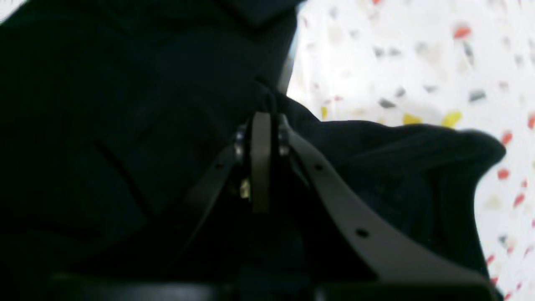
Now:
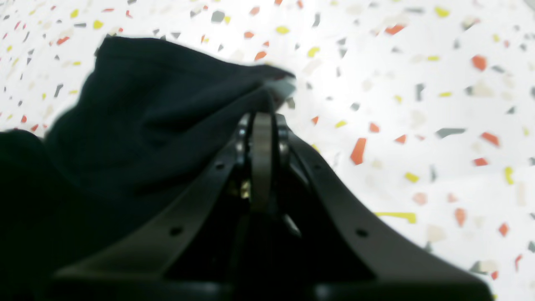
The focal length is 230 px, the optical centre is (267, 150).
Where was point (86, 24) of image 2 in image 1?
out of view
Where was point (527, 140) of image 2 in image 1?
out of view
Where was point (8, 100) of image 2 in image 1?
out of view
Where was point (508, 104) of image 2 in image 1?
out of view
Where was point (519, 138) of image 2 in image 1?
out of view
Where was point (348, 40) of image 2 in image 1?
out of view
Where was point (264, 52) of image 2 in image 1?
out of view
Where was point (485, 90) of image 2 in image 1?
out of view
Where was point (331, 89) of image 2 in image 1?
out of view
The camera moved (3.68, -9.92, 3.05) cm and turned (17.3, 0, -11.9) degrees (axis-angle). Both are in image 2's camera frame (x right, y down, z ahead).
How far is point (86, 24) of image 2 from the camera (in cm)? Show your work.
Same point in image 1: out of view, so can't triangulate
Estimated depth ≈ 23.2 cm
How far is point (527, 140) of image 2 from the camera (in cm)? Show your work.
Same point in image 1: out of view, so can't triangulate
Estimated depth ≈ 15.3 cm
